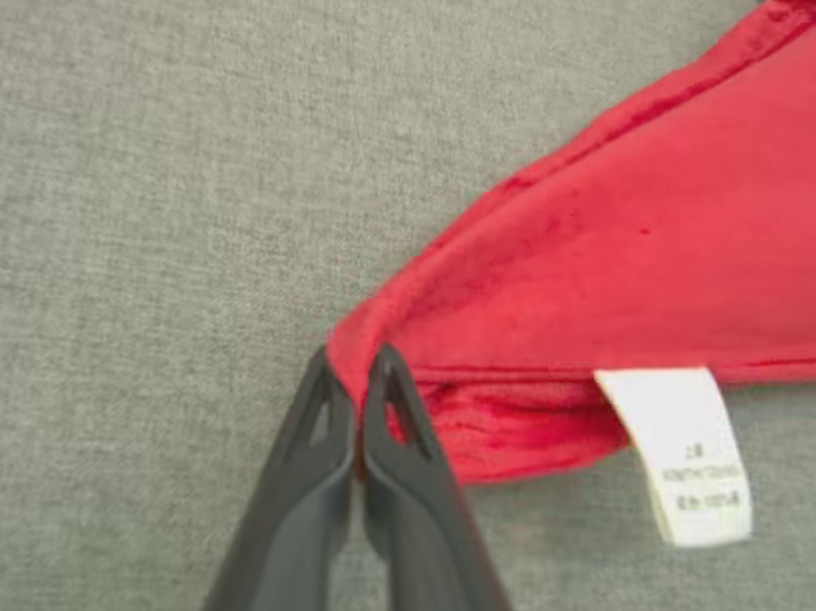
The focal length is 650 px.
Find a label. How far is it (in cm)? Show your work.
Location: (687, 457)
Opposite edges: (652, 369), (724, 543)
Size in pixels = sqrt((724 - 652)^2 + (543 - 369)^2) = 188 px
Actual size: about 3.2 cm
Distance from the camera = focal length * actual size / size in pixels = 650 * 3.2 / 188 = 11.1 cm
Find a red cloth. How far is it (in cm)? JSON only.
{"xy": [814, 219], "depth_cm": 15.2}
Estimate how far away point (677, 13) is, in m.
0.227
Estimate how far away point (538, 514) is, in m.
0.132
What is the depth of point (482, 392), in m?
0.122
